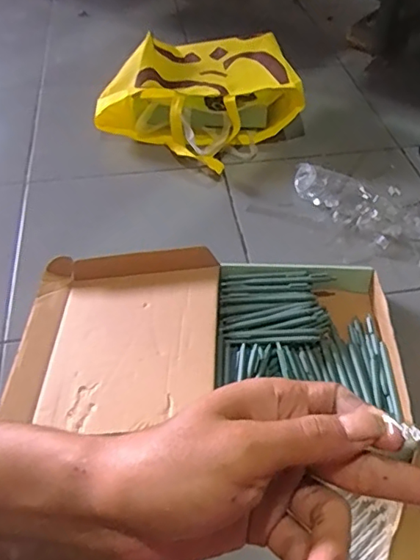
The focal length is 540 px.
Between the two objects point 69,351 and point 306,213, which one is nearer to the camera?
point 69,351

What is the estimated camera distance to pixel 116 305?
0.85 m

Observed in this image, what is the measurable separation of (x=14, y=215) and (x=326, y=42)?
4.107 feet

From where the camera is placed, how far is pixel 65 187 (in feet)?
3.61

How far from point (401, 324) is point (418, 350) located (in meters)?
0.05

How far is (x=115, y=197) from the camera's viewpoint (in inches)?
42.71

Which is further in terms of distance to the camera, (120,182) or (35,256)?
(120,182)

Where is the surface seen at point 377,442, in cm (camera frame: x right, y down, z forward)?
(7.5, 7.2, 24.3)

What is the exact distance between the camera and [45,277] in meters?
0.89

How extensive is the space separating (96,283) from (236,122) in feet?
1.65

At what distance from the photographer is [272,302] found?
841 millimetres

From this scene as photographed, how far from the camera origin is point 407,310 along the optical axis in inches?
34.85

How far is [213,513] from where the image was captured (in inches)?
8.75

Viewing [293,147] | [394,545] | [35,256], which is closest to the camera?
[394,545]

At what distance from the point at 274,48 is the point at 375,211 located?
51.4cm

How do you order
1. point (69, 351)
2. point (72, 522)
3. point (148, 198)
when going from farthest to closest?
point (148, 198)
point (69, 351)
point (72, 522)

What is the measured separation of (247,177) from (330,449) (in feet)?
3.03

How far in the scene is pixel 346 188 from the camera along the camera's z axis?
40.88 inches

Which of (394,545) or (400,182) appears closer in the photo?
(394,545)

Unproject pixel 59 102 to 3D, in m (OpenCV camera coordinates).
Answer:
(-0.365, -0.433, 1.314)

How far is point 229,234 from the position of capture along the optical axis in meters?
0.99

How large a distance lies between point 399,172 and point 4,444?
1.02 meters

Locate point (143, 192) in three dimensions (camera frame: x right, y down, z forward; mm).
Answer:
(-134, -177, 1093)
